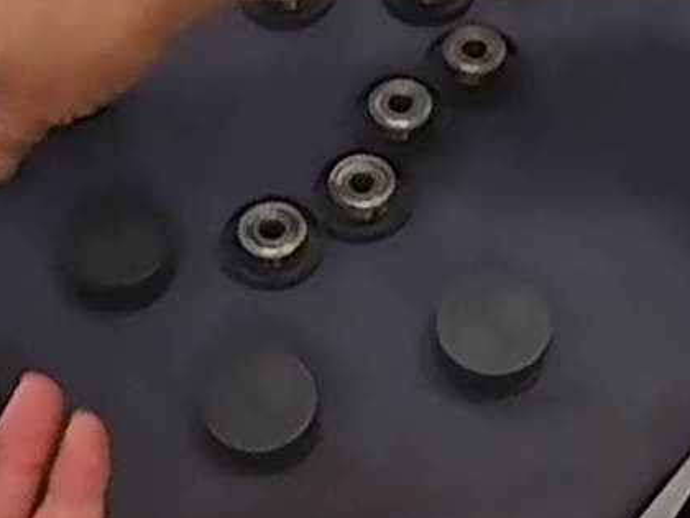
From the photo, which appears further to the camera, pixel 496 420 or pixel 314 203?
pixel 314 203

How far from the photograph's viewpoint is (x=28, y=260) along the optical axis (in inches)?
14.93

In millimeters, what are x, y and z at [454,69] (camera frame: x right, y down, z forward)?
(37, -65, 414)

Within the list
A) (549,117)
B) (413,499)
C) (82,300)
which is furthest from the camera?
(549,117)

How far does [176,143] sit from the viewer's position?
40.2 centimetres

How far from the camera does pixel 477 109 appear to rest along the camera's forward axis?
41.5cm

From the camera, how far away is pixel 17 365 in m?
0.362

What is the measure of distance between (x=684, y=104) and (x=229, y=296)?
0.171m

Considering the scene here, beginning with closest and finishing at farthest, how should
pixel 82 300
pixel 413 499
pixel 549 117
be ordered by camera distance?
pixel 413 499 → pixel 82 300 → pixel 549 117

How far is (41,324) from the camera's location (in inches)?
14.52

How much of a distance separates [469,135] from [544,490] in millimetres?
130

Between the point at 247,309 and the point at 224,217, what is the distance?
0.115 feet

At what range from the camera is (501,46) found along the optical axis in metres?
0.411

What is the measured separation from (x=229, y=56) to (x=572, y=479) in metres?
0.191

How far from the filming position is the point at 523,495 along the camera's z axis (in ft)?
1.104

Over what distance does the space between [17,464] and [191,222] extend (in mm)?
115

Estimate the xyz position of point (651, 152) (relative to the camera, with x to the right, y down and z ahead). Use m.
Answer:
(0.103, -0.036, 0.410)

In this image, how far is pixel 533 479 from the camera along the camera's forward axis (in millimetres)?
339

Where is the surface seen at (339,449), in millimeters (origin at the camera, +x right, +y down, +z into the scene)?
(-2, 55, 344)

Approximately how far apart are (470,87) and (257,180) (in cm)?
8.2

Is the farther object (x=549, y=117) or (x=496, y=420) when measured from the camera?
(x=549, y=117)

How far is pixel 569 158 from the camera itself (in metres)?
0.409

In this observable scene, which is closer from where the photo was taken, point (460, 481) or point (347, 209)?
point (460, 481)
